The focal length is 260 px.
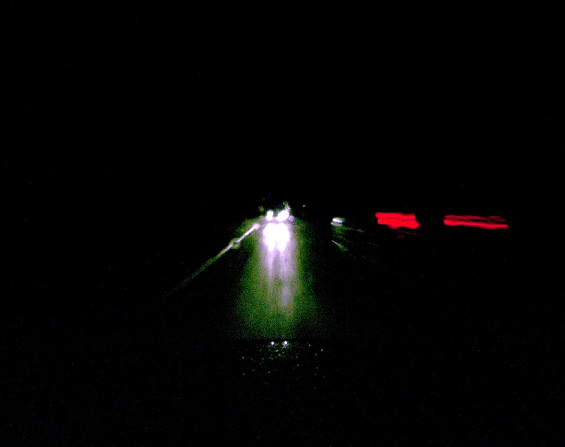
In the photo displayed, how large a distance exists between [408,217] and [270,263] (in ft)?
14.3

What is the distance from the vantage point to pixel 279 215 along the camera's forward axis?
3179 cm

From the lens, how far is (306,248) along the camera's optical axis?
10730mm

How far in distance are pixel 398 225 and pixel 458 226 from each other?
1292 millimetres

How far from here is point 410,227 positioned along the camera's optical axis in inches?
189

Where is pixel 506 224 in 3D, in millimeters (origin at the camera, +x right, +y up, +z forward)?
(3561, -11, 4155)

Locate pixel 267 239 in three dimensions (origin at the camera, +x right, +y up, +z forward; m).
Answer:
(-0.85, -0.88, 14.13)

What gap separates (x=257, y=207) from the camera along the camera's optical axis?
76449 millimetres

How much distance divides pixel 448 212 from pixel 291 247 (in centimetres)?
741

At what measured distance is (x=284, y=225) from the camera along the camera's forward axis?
25893mm

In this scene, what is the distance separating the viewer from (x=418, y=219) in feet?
14.9

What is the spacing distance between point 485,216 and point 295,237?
10.9m

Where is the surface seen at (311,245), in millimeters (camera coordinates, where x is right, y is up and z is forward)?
(1252, -961, 11142)

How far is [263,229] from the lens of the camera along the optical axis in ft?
70.6

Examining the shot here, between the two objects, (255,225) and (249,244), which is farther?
(255,225)

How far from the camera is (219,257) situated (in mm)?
8966

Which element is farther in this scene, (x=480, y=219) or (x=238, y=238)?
(x=238, y=238)

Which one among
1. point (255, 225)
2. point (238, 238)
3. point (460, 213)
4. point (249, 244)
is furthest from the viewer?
point (255, 225)

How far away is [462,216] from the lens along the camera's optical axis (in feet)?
13.3

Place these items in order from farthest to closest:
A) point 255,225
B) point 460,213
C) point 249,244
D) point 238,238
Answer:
point 255,225, point 238,238, point 249,244, point 460,213

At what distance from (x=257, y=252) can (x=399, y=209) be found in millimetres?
6025

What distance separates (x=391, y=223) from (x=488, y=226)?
173 cm
